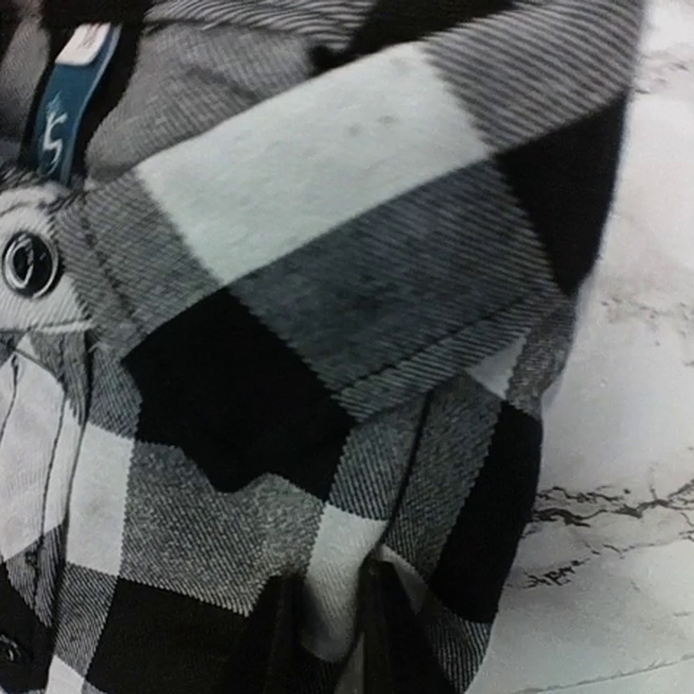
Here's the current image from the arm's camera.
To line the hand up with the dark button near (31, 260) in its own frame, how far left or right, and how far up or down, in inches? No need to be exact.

Aligning the claw with the dark button near (31, 260) in the gripper frame takes 2in to the left and 3in up.

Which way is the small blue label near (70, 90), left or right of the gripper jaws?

For the small blue label near (70, 90), it's left.

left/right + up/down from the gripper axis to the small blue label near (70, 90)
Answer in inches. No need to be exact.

The sideways and vertical offset from the gripper's axis to the small blue label near (70, 90) is 2in to the left and 4in up.

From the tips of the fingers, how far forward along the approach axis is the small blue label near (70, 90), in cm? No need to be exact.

3cm more.

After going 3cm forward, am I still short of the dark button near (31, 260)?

nope

